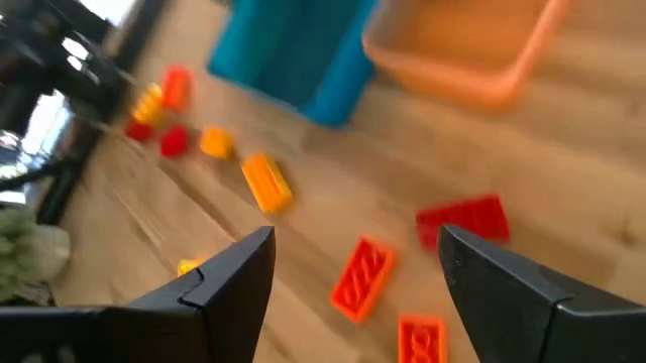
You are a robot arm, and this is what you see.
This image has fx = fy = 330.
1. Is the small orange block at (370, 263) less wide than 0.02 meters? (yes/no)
No.
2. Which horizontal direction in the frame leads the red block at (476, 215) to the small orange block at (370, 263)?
left
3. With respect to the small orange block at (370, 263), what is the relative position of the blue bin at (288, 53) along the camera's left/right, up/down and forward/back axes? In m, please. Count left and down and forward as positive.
(0.088, -0.233, 0.138)
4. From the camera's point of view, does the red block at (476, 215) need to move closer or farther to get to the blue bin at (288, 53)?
farther
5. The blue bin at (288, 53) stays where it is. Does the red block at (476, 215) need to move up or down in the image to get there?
up
